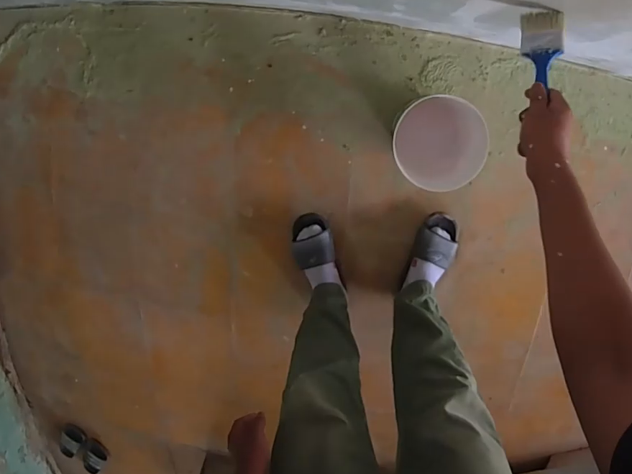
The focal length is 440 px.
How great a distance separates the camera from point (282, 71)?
1.018 meters

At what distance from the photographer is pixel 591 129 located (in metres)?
1.007

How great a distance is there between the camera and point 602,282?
33.5 centimetres

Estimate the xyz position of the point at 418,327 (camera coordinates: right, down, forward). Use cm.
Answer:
(22.1, 20.4, 95.9)

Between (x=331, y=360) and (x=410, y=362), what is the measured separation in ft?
0.529

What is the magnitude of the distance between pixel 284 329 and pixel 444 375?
0.578 m

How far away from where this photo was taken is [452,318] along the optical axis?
50.26 inches

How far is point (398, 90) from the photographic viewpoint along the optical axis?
101.9 centimetres

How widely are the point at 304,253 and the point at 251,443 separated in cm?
57.6

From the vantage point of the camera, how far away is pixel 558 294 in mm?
383

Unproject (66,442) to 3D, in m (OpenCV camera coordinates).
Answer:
(-1.077, 0.856, 1.467)

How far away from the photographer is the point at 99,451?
1.478 m

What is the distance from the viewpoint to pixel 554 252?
40.0 cm

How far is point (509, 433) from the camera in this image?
4.324ft

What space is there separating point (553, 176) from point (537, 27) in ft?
0.779

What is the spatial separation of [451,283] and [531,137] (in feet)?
2.744

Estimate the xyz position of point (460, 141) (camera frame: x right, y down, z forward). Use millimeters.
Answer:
(336, -223, 976)
